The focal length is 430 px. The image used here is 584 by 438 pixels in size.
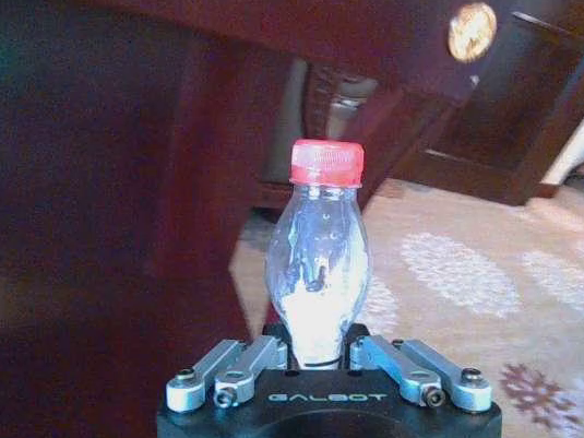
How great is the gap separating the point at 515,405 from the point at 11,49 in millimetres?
1138

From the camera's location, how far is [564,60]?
67.99 inches

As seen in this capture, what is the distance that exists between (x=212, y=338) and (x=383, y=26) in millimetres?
629

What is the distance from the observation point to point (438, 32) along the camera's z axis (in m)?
0.349

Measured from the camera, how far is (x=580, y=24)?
65.13 inches

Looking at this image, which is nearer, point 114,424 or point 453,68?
point 453,68

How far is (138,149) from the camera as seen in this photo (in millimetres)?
696

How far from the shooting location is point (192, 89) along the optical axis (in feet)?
2.217

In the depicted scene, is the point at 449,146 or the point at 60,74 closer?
the point at 60,74

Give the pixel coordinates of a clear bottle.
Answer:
(317, 264)

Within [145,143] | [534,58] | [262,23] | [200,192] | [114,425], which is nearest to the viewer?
[262,23]

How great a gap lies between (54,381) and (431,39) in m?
0.638

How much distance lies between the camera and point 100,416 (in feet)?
1.906

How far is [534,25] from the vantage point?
1.635 meters

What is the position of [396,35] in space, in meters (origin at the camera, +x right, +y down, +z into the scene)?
(0.082, -0.144, 0.338)

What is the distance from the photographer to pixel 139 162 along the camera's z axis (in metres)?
0.710

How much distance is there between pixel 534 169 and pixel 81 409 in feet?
6.950

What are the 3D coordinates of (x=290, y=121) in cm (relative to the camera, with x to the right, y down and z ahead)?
(-0.2, -23.6, 104.8)
